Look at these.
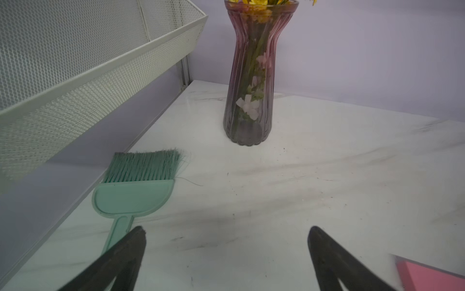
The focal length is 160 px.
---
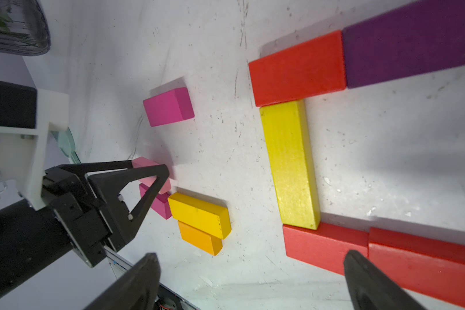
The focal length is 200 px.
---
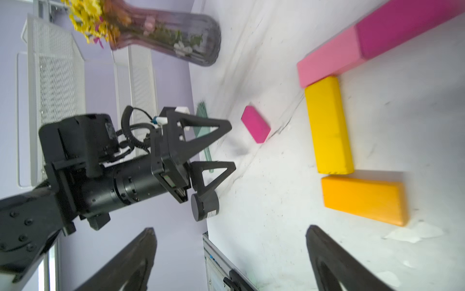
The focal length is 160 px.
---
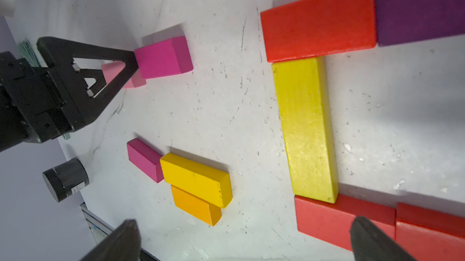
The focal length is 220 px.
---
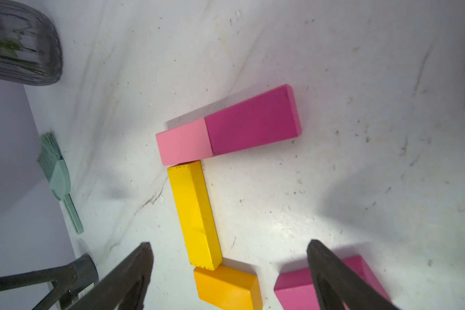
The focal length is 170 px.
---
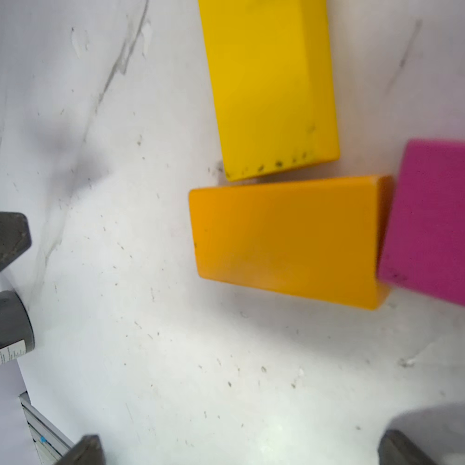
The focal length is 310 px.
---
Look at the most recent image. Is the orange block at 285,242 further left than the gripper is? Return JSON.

{"estimate": false}

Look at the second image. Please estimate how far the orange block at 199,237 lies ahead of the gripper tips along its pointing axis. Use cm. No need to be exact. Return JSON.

{"estimate_cm": 11}

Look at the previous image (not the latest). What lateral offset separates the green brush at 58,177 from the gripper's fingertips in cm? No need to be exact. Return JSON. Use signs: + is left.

{"left_cm": 35}

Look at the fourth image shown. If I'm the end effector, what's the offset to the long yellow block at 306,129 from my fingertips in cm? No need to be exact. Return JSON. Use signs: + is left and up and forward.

{"left_cm": -4, "up_cm": 1, "forward_cm": 6}

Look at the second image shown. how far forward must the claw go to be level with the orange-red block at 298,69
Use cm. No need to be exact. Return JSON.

{"estimate_cm": 6}

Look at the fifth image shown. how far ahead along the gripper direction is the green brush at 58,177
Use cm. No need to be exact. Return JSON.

{"estimate_cm": 23}

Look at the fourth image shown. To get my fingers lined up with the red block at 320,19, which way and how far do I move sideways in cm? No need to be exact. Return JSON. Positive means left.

{"left_cm": -4}

